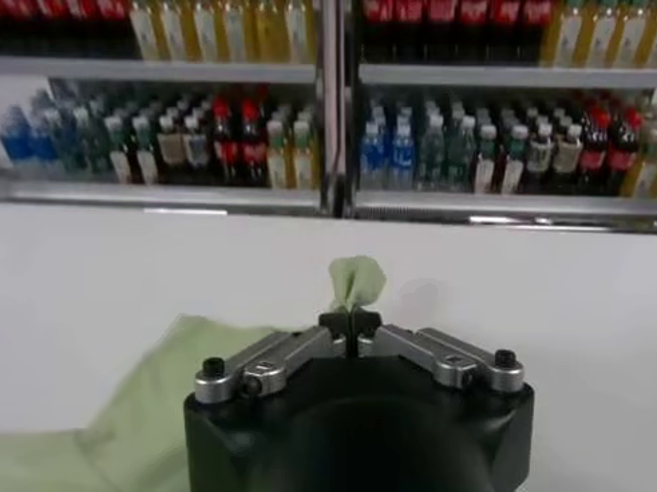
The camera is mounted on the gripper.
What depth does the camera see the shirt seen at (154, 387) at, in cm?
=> 24.5 centimeters
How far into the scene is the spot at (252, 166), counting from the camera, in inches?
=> 48.3 inches
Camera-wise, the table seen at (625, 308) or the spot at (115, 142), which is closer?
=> the table seen at (625, 308)
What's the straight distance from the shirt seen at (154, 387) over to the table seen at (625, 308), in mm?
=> 294 millimeters
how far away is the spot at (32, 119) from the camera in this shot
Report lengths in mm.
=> 1251 millimeters
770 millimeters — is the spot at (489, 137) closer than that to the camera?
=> no
